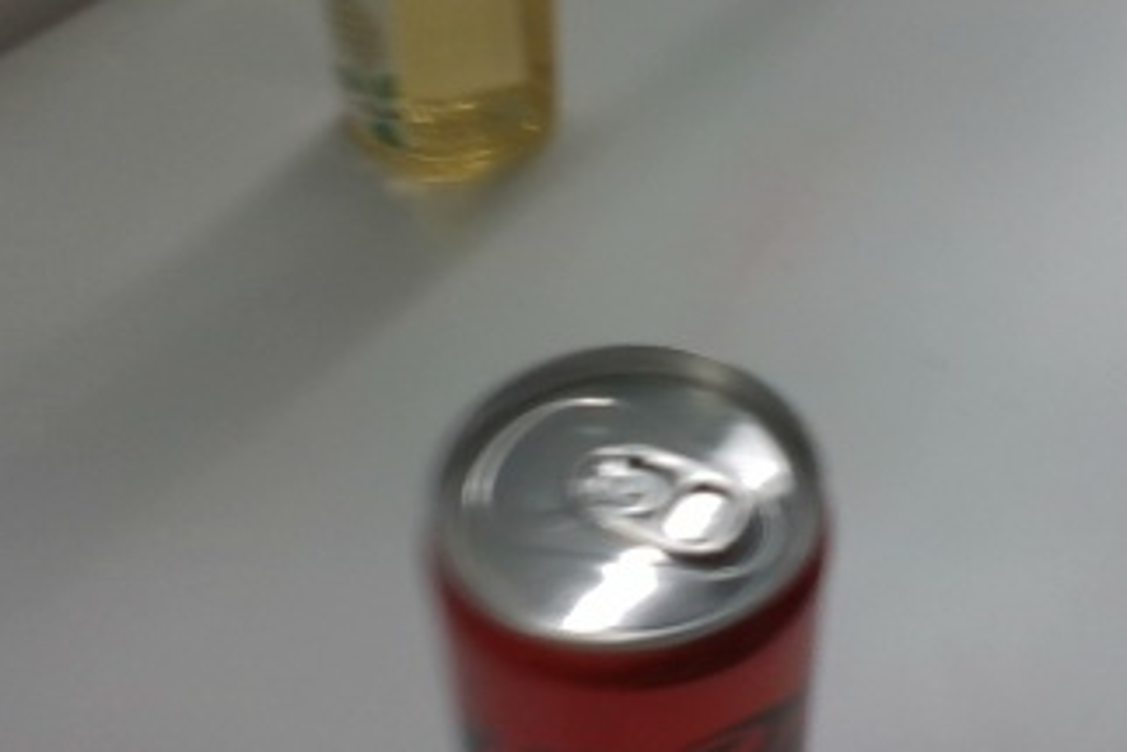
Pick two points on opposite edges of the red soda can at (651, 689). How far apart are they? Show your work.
True size ≈ 4.5 cm
Opposite edges: (456, 689), (810, 689)
Apparent size = 810 - 456 = 354 px
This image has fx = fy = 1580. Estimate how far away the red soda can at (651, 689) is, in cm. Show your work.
Depth = focal length · true size / apparent size = 1580 · 4.5 / 354 = 20.1 cm
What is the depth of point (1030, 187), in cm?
42.4
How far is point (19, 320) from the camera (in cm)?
40.3
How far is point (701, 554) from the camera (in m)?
0.185
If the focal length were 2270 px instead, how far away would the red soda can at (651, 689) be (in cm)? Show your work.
Depth = focal length · true size / apparent size = 2270 · 4.5 / 354 = 28.9 cm
